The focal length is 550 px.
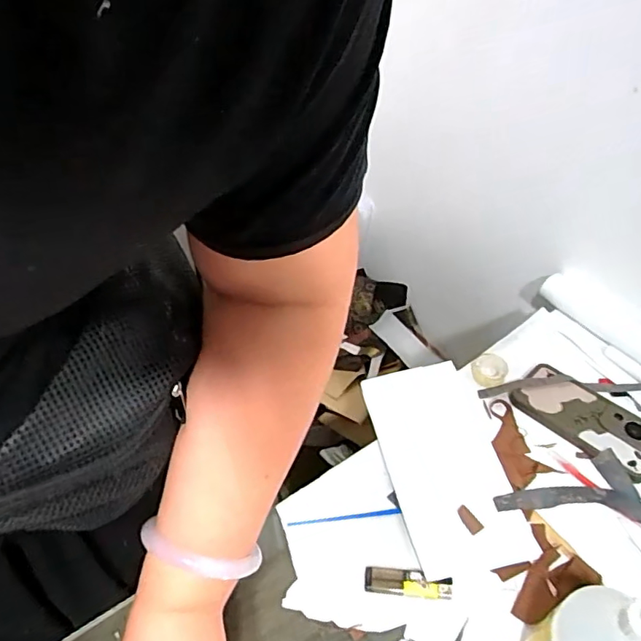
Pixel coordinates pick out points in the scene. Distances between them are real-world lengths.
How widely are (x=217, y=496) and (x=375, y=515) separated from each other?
259 mm

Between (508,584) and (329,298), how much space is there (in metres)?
0.368

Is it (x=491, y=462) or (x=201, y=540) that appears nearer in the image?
(x=201, y=540)

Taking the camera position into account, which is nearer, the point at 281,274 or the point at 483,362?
the point at 281,274

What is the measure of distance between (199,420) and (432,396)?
38.5 cm

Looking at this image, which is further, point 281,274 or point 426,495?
point 426,495

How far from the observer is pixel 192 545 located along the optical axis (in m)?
0.360

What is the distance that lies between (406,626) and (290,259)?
0.376 metres

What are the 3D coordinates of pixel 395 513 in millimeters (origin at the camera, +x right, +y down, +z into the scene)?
(78, 200, 567)

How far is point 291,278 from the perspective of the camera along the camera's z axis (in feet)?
1.025

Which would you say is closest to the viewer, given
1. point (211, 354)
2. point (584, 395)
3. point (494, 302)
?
point (211, 354)

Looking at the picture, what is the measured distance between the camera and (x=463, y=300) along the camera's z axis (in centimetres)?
102.3

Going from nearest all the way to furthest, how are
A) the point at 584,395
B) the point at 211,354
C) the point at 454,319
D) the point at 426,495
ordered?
the point at 211,354
the point at 426,495
the point at 584,395
the point at 454,319

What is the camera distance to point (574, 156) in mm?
785

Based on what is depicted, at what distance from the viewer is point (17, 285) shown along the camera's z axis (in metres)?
0.185

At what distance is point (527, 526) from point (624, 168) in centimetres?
45.1

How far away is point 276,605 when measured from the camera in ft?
1.679

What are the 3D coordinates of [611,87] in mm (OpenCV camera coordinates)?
(376, -300, 703)

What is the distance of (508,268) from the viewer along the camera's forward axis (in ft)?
2.967

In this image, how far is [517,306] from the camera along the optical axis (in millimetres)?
879

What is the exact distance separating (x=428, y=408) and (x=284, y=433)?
346 millimetres

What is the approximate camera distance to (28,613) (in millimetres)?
433

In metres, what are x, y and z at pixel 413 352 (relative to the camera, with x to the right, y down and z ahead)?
(0.194, 0.067, 1.145)
